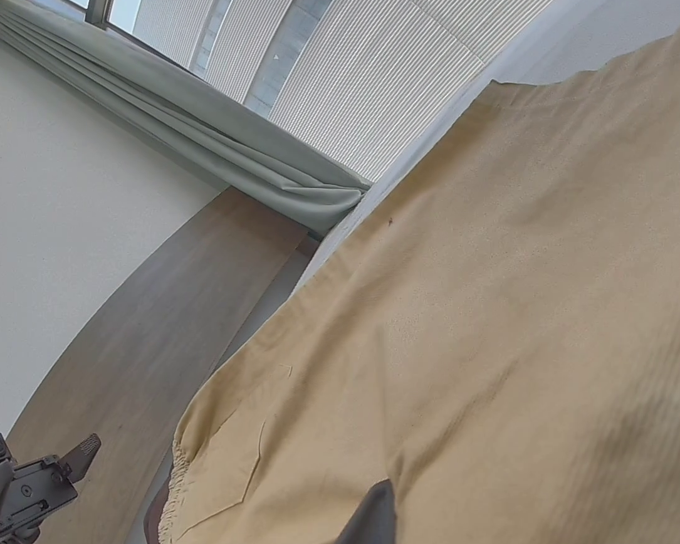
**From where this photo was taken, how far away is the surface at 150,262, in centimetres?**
103.7 cm

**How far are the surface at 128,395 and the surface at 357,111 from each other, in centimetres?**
115.5 cm

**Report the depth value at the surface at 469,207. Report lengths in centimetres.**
15.0 cm

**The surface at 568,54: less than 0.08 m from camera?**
no

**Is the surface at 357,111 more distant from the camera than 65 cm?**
yes

